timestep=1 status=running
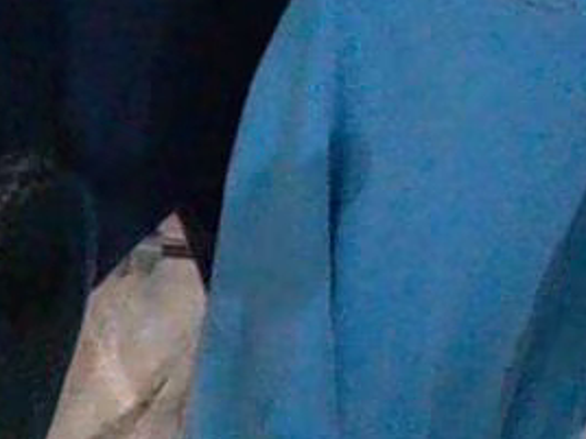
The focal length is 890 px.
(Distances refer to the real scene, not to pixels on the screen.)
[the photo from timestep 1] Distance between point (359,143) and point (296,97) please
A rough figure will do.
25 mm.

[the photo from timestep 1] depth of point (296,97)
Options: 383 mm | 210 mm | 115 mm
210 mm

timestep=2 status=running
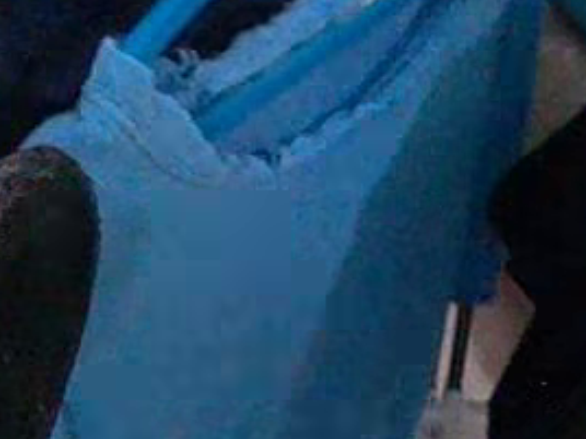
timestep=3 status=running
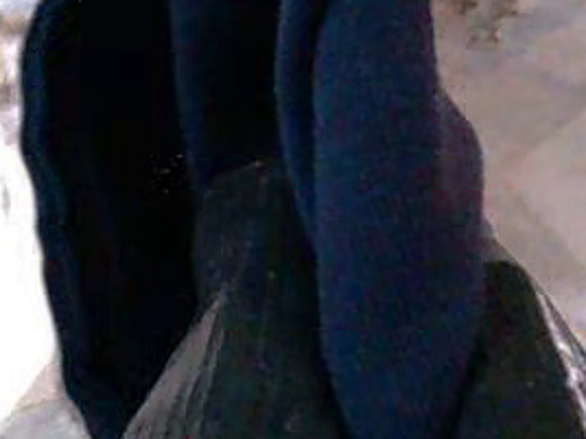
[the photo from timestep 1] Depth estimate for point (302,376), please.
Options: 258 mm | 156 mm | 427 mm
258 mm

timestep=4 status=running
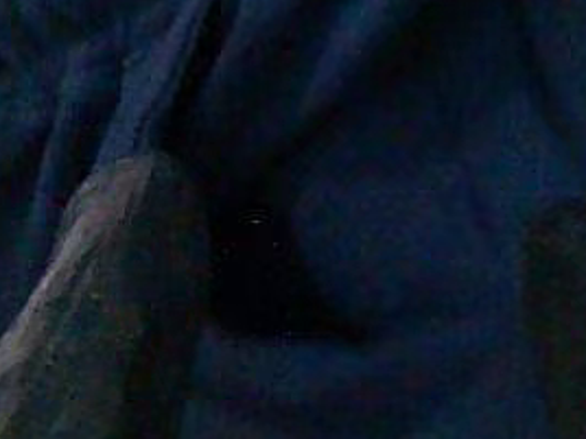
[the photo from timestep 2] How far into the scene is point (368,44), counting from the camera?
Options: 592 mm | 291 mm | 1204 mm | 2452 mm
291 mm

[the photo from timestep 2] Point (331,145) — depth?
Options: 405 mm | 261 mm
261 mm

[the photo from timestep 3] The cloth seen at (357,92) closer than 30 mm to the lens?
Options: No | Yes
No

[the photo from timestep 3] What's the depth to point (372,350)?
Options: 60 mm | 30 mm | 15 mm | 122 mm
60 mm

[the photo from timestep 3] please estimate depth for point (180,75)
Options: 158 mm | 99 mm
99 mm

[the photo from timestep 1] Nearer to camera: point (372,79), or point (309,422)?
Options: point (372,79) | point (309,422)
point (372,79)

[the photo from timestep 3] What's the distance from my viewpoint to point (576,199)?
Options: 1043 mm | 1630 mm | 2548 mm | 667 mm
1043 mm

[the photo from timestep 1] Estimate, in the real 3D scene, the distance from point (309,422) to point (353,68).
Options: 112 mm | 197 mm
112 mm

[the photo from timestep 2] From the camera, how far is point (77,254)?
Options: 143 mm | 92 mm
92 mm

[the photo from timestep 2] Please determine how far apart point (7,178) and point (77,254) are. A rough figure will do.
11 mm.

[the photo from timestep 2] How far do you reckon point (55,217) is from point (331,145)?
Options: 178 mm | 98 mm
178 mm

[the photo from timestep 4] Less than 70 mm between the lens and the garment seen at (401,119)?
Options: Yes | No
No

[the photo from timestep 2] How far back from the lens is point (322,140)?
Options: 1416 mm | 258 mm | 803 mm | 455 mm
258 mm

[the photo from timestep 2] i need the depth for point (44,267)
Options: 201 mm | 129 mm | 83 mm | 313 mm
83 mm

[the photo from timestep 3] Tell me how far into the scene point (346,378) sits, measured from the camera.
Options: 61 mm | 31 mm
61 mm

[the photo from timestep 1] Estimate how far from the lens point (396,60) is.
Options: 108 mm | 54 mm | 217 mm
217 mm

